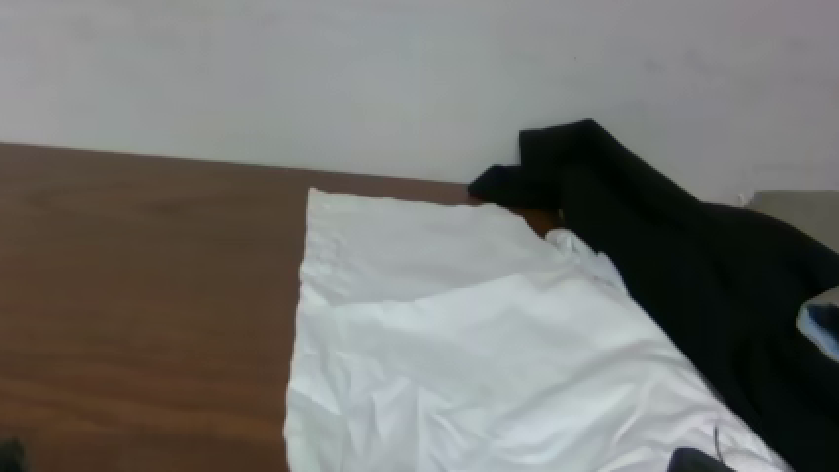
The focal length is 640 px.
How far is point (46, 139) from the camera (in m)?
0.606
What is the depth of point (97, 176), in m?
0.562
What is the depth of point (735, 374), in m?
0.346
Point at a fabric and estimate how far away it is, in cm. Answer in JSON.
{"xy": [498, 399], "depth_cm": 35.4}
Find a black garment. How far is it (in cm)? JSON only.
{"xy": [721, 267], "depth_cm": 41.9}
